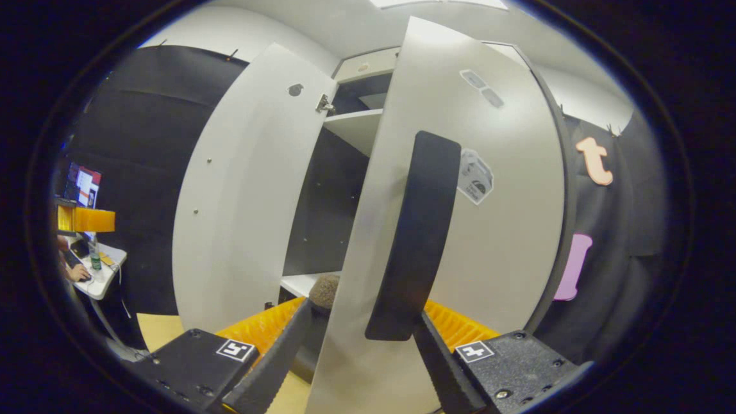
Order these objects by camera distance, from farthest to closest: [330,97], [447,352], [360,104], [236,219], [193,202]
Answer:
[360,104] > [330,97] > [236,219] > [193,202] > [447,352]

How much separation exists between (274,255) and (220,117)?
337 mm

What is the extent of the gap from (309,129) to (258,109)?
0.138m

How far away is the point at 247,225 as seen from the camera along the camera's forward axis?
1.127 feet

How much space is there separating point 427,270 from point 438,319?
0.039m

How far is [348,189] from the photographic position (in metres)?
0.592

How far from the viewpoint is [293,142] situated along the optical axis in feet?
1.311

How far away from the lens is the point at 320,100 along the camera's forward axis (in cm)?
42.6

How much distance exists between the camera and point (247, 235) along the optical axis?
344 millimetres

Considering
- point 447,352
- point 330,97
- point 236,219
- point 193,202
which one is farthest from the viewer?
point 330,97

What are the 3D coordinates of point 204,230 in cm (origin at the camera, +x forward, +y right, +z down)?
(27.2, -28.1, 4.0)

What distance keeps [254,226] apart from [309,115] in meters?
0.300

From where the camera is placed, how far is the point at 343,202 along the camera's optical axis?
0.584 meters

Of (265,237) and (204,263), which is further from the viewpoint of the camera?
(265,237)

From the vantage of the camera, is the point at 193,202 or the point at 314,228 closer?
the point at 193,202

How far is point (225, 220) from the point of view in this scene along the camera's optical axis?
30.6 centimetres

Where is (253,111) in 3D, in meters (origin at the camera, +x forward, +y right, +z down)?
(0.306, -0.210, -0.209)

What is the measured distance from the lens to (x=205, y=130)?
0.789 feet

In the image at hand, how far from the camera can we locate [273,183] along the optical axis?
379mm

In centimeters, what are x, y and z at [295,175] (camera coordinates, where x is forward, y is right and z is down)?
(42.1, -15.6, -7.9)

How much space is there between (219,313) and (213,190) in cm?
28.9

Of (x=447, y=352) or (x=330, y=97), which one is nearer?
(x=447, y=352)

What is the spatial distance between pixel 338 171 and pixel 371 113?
0.214 m
